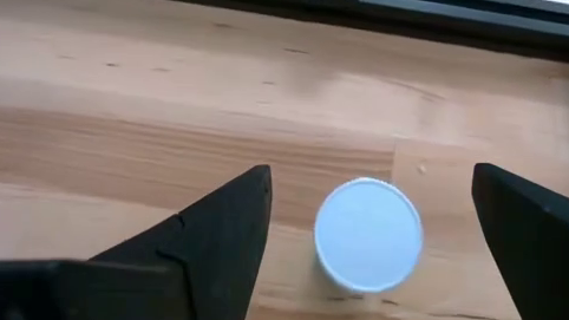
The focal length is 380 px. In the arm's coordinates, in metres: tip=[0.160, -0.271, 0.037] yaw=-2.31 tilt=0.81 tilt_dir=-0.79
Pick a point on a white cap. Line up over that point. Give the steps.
White cap: pixel (370, 230)
Where the gripper would land: (362, 212)
Gap right in the picture ≈ -0.004 m
Gap up in the picture ≈ -0.017 m
Picture right, in the arm's axes = (cos(yaw), sin(yaw)) = (cos(-2.31), sin(-2.31)) = (-0.674, -0.739)
Picture up, in the arm's axes = (-sin(yaw), cos(yaw)) = (0.739, -0.674)
Move = gap right × picture right + gap up × picture up = -0.004 × (-0.674, -0.739) + (-0.017) × (0.739, -0.674) = (-0.010, 0.014) m
Goal = tip + move = (0.160, -0.271) + (-0.010, 0.014) = (0.150, -0.257) m
Distance to move = √((-0.010)² + 0.014²) = 0.017 m
Already lined up (within 0.02 m)? 0.017 < 0.02, so yes
